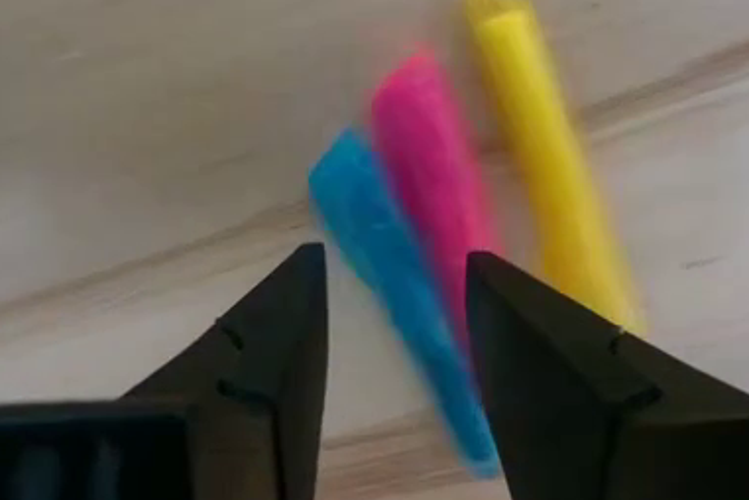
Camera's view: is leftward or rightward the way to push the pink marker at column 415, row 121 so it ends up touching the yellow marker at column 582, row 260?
Rightward
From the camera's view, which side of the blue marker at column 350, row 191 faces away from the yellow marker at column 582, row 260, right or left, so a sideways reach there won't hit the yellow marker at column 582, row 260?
Left
